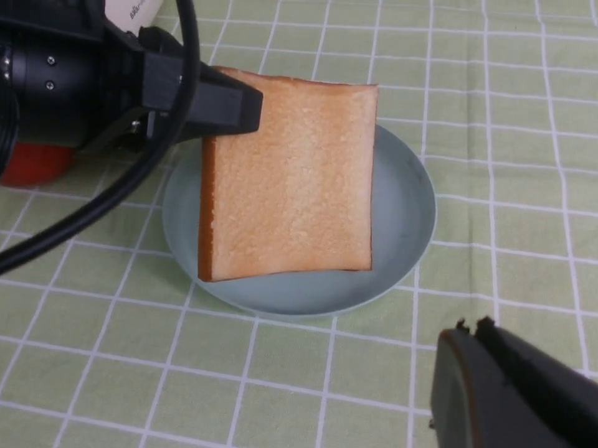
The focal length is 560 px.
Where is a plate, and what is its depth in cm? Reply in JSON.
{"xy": [290, 296], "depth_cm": 36.4}
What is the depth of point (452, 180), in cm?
41.4
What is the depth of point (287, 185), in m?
0.289
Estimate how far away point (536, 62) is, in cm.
48.4
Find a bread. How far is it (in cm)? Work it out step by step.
Pixel: (287, 173)
Opposite edges: (285, 272), (290, 78)
Span in the image = √((290 - 285)² + (272 - 78)²) = 194 px
True span ≈ 9.9 cm
Depth = focal length · true span / span in the image = 560 · 9.9 / 194 = 28.6 cm
